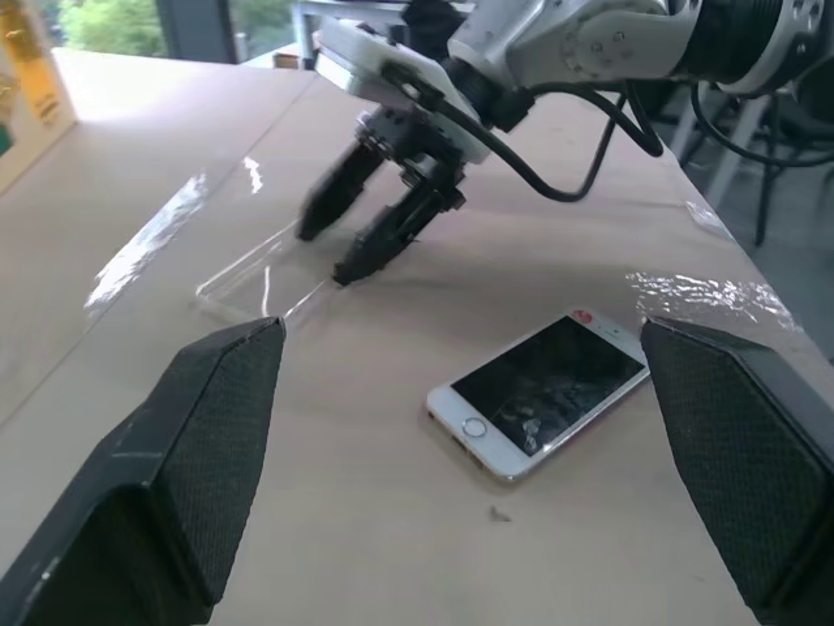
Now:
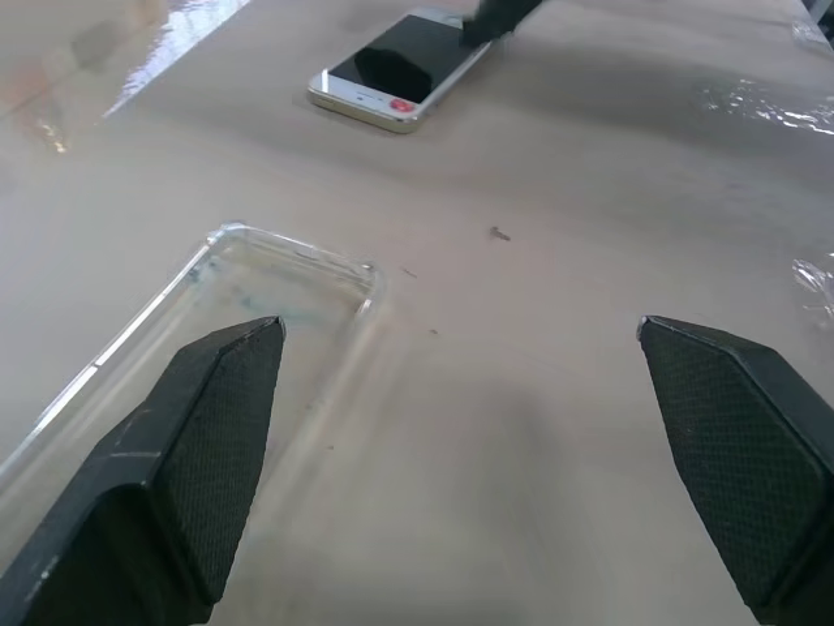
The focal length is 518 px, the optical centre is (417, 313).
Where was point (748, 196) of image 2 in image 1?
hidden
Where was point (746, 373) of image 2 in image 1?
on the gripper
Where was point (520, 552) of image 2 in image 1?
out of view
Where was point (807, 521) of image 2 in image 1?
on the gripper
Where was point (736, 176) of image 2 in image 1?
hidden
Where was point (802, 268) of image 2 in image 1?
hidden
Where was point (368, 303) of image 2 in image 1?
out of view
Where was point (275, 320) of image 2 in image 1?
on the gripper
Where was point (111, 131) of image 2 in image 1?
hidden
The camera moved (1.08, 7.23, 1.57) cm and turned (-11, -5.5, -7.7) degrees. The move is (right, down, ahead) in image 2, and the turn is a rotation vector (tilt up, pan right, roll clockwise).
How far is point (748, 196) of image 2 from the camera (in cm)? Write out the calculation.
Match in image 1: hidden, so can't triangulate
Estimated depth ~ 19.7 cm
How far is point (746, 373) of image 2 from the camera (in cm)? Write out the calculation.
Match in image 1: it moves with the camera, so can't triangulate
Estimated depth ~ 7.0 cm
